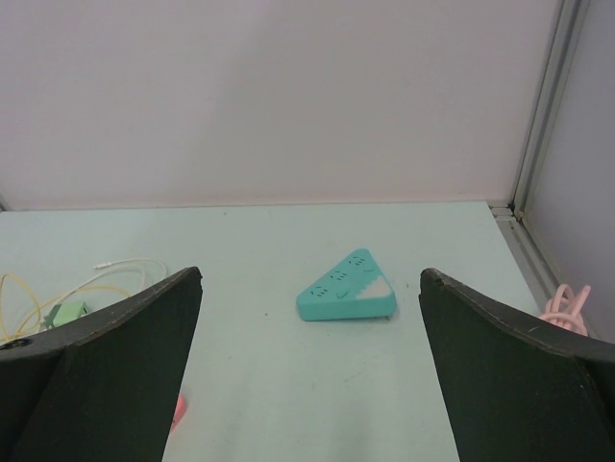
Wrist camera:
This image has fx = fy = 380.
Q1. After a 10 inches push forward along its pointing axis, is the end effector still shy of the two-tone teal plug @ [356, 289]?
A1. No

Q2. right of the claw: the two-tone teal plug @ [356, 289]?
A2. Yes

